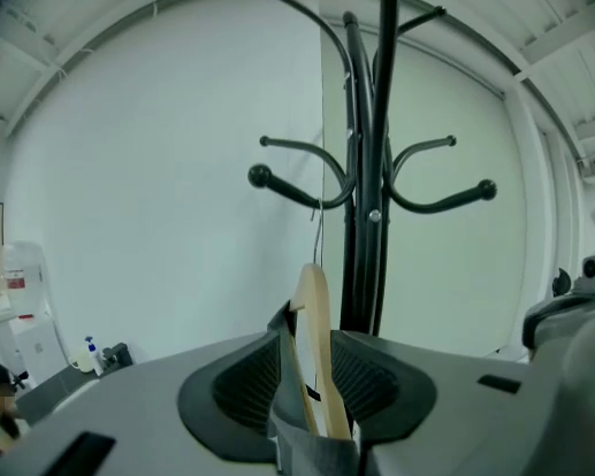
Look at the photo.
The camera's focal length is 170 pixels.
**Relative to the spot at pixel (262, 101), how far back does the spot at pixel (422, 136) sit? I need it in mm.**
About 168mm

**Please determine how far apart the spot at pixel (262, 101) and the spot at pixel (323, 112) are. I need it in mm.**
About 294mm

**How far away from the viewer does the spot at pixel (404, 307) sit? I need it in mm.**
About 622mm

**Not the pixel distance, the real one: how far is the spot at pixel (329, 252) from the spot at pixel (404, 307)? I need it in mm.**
About 405mm

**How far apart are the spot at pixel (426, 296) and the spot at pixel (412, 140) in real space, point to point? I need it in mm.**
About 686mm

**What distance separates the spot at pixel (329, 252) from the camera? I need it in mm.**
About 644mm

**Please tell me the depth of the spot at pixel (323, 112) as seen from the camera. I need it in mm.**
About 639mm

